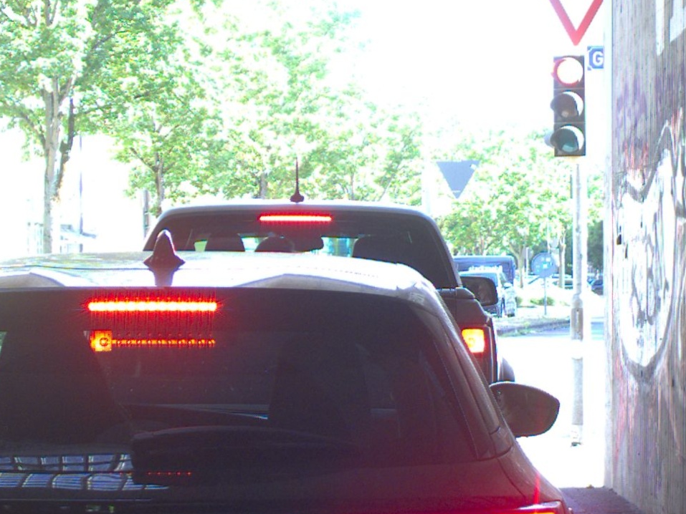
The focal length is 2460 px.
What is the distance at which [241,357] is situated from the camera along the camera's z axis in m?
4.75

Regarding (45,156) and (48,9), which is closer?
(48,9)

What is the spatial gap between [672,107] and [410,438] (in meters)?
9.48

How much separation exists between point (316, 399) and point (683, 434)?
8839 mm

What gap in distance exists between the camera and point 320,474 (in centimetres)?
445

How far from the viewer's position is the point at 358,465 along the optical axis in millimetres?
4493

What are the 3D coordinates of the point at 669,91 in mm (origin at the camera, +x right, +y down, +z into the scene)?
(1833, -923, 13767)

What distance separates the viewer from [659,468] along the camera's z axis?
14255mm

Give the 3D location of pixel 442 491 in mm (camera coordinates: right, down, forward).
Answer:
(181, 423, 4455)

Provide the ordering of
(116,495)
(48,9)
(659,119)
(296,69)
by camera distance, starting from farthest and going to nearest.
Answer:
(296,69)
(48,9)
(659,119)
(116,495)

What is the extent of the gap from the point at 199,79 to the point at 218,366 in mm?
55779

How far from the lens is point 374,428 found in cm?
458

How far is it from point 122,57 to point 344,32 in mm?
21943

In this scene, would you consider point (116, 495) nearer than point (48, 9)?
Yes

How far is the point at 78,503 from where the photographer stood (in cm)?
432

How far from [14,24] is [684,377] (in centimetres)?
4821

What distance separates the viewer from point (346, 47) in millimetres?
78777

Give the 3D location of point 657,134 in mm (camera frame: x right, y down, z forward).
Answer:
(1848, -717, 14398)

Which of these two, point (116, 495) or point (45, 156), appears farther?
point (45, 156)

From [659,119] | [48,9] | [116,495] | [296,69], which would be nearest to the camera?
[116,495]

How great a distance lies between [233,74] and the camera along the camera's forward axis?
192ft

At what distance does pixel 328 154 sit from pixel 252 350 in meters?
73.7

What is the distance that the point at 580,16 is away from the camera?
19656mm
